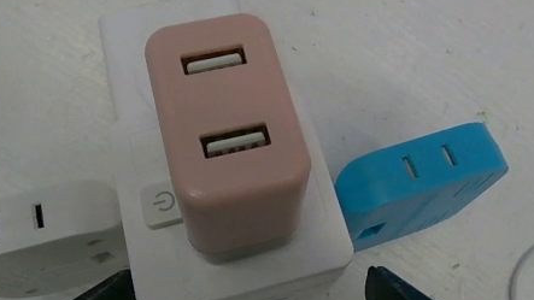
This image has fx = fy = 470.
Robot, is the blue plug at pixel 422,182 under 100 millimetres from your finger tips? Reply YES or NO. Answer: YES
Robot, is the socket at pixel 139,260 under 60 millimetres from your finger tips? Reply YES or NO. Answer: YES
Robot, is the white plug at pixel 30,236 under 40 millimetres from your finger tips? Reply YES or NO. Answer: NO
Robot, is the pink USB charger at pixel 229,140 under 180 millimetres from your finger tips? Reply YES or NO. Answer: YES
